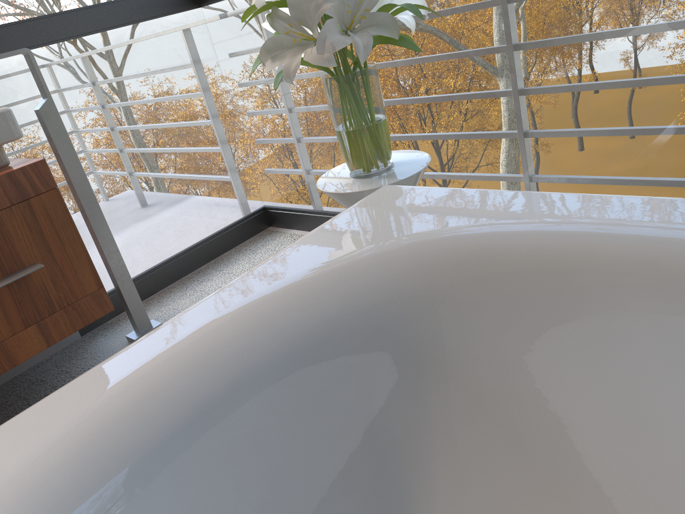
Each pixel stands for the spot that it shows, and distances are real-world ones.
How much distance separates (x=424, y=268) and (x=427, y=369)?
0.55 ft

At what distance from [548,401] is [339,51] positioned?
907 mm

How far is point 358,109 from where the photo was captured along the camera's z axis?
142cm

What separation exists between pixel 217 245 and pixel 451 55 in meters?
3.67

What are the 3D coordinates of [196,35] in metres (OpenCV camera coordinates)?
(-1.21, -1.79, 4.93)

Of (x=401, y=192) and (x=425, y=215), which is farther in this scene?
(x=401, y=192)

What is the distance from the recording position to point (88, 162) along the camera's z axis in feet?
25.1

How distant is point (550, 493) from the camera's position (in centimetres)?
92

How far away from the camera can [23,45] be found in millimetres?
1970

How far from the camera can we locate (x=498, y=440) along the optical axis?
0.96 metres

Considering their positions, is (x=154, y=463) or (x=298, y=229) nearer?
(x=154, y=463)

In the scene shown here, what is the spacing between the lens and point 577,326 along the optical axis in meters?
0.90

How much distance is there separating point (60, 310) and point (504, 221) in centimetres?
128

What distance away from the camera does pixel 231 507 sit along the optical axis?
0.84m

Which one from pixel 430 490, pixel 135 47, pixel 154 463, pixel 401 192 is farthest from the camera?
pixel 135 47

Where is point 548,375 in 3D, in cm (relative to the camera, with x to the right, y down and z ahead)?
(32, 20, 93)

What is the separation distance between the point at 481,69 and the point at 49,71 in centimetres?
2954

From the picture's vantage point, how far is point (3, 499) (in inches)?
26.7

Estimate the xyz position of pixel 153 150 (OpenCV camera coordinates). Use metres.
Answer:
(-2.47, -1.31, 7.75)

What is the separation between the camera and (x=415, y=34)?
35.6 metres

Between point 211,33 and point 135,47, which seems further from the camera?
point 211,33

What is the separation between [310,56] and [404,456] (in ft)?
2.71

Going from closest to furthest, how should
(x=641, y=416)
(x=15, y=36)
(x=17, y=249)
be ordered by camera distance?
(x=641, y=416) → (x=17, y=249) → (x=15, y=36)
